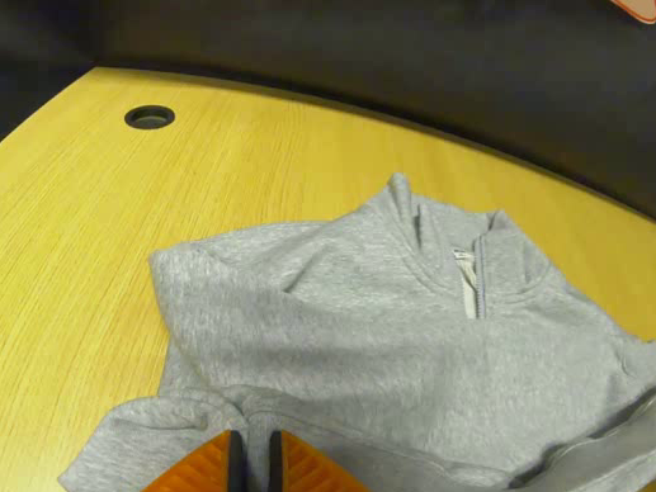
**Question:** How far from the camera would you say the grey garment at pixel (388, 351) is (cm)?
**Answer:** 22.9

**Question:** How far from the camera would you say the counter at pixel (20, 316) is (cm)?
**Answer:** 18.8

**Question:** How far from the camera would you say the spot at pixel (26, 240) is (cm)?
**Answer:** 22.5

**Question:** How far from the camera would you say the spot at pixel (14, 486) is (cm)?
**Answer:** 12.2

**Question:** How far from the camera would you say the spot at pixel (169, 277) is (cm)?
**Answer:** 21.6

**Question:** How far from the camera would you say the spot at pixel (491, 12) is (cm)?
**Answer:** 31.2

